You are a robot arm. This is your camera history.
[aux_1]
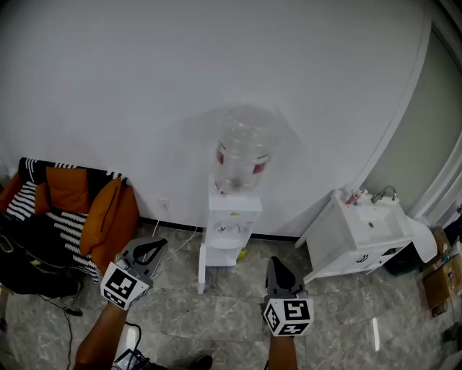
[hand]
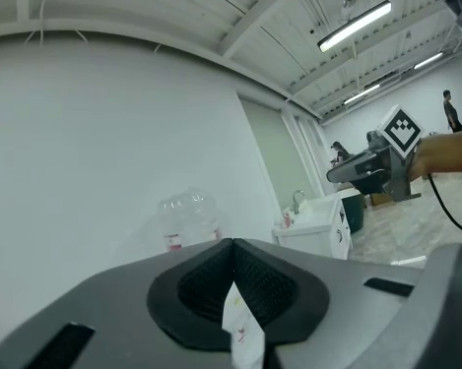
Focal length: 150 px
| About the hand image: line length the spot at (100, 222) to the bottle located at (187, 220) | 42.3cm. |
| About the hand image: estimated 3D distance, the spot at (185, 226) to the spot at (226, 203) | 51.6cm. |
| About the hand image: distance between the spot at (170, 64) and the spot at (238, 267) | 151.5cm. |
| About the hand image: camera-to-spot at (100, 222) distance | 54.0cm. |
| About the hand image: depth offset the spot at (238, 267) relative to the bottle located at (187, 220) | -43.9cm. |
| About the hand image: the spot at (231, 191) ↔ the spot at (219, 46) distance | 153.1cm. |
